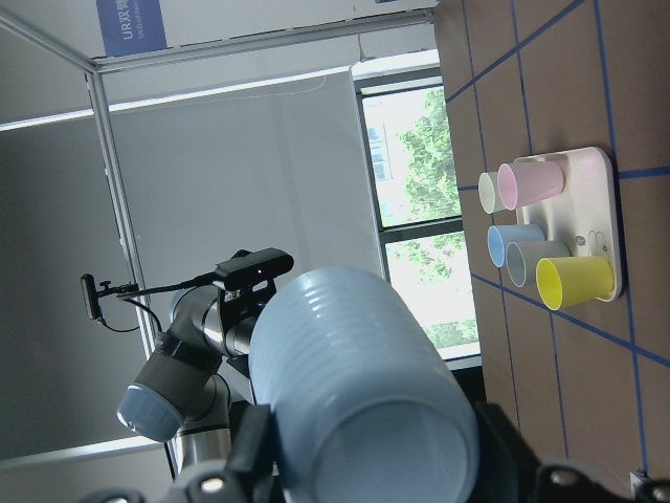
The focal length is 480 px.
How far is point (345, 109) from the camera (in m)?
2.270
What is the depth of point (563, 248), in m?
0.795
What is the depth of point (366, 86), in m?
2.378
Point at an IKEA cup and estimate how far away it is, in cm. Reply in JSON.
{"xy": [500, 235], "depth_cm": 88.9}
